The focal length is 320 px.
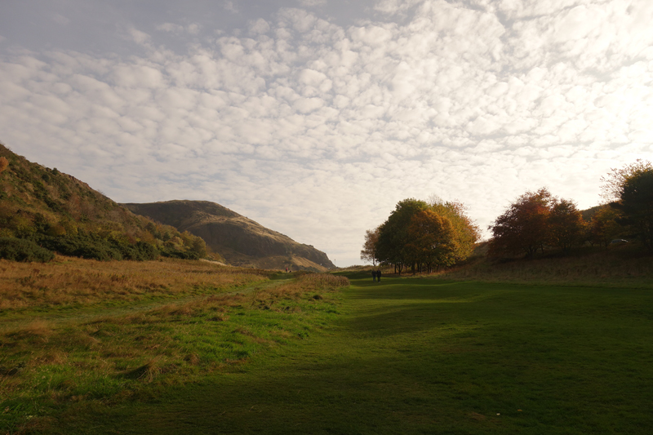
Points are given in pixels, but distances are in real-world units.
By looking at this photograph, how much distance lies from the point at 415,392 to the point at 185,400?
4.61 meters

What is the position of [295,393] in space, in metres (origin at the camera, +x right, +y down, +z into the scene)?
(-0.66, 3.68, 6.75)

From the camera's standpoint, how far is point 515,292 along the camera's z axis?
22.7 meters

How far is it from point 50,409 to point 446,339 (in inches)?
410

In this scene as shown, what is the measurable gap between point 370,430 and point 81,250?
48809 millimetres

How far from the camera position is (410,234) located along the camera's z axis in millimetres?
55938

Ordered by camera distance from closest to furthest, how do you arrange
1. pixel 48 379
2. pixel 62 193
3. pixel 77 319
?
pixel 48 379, pixel 77 319, pixel 62 193

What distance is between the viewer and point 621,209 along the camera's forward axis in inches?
1417

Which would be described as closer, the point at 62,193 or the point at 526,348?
the point at 526,348

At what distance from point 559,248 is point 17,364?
201 feet

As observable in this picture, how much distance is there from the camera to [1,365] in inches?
283

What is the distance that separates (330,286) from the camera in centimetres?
3622

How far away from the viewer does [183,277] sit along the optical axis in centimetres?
3209

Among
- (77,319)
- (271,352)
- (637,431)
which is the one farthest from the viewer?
(77,319)

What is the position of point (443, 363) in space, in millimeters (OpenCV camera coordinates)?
(3088, 3853, 8539)

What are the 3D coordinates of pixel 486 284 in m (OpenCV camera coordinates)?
(15.22, 6.38, 30.89)

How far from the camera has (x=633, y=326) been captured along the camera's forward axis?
37.7 feet

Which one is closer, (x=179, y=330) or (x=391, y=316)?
(x=179, y=330)

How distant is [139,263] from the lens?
4812cm

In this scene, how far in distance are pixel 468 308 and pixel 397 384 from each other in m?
11.7

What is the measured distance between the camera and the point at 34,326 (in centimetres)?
1075

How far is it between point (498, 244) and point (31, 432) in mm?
54597

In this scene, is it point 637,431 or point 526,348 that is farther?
point 526,348
